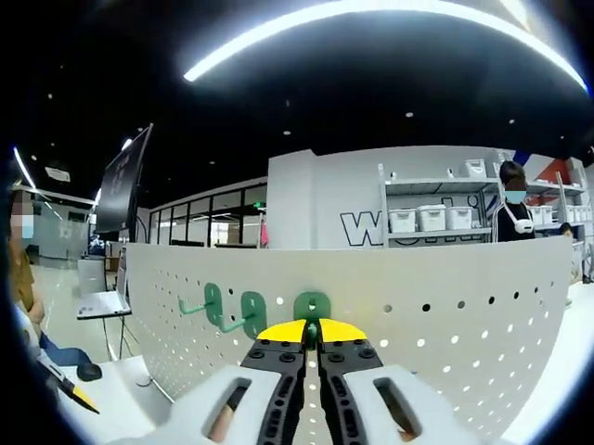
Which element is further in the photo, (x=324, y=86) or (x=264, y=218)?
(x=264, y=218)

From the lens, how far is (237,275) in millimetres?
158

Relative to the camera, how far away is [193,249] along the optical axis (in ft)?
0.611

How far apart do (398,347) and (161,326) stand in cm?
32.9

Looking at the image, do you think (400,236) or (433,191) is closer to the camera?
(400,236)

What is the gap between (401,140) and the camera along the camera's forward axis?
241.4cm

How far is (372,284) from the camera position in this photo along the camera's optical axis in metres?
0.118

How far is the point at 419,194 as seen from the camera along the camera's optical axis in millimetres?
2152

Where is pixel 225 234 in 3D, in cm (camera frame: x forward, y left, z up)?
(401.4, 181.8, -12.8)

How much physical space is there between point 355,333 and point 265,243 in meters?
2.730

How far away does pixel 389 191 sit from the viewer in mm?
2100

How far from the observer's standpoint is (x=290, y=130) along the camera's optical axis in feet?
8.003

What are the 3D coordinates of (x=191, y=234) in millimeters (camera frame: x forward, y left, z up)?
(4374, 2976, -150)

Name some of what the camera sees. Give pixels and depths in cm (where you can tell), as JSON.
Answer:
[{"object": "person", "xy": [513, 190]}, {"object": "pegboard", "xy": [445, 324], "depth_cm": 9.5}, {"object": "laptop", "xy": [102, 306]}]

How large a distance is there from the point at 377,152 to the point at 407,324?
2913 mm

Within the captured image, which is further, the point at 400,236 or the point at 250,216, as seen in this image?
the point at 250,216

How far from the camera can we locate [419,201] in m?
2.216

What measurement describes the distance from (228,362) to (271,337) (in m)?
0.134
